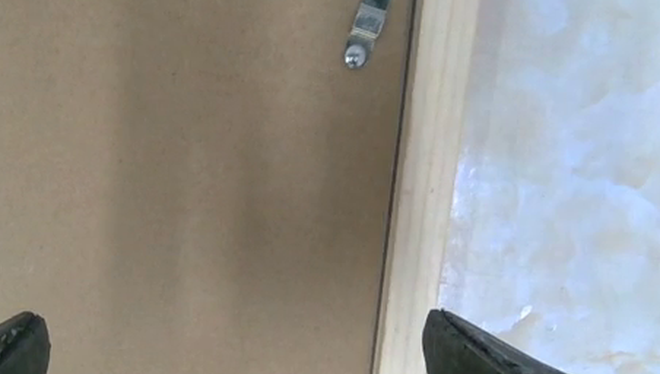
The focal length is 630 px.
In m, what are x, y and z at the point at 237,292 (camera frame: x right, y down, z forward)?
(-0.031, 0.035, 0.208)

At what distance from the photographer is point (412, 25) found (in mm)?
198

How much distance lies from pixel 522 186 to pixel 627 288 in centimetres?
4.9

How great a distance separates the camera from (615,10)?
0.672ft

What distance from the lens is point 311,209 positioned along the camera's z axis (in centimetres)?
20.5

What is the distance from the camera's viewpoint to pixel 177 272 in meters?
0.205

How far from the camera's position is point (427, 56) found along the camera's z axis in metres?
0.200

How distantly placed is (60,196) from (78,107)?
0.030 meters

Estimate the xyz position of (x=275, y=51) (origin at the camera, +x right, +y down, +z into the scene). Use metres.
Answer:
(-0.017, -0.041, 0.196)

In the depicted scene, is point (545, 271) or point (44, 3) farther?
point (545, 271)

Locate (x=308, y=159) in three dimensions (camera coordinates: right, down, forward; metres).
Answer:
(-0.007, -0.008, 0.202)

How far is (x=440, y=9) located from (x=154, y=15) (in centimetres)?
8.6

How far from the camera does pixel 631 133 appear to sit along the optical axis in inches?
8.28

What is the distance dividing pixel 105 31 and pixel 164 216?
0.061m

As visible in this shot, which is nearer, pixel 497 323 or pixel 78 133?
pixel 78 133

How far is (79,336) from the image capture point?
20.6cm

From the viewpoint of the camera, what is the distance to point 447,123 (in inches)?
7.99

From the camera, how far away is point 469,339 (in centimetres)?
12.4

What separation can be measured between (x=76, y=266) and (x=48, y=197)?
25 mm

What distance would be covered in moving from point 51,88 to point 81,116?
12 millimetres
